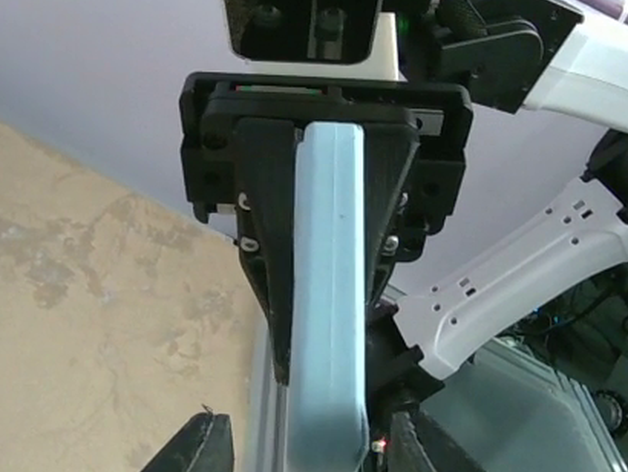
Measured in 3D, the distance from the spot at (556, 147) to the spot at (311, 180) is 71.8 centimeters.
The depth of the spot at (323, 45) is 17.4 centimeters.
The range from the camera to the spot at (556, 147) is 75.6 centimeters.
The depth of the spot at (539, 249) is 45.9 centimeters.
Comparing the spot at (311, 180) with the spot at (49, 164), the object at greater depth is the spot at (49, 164).
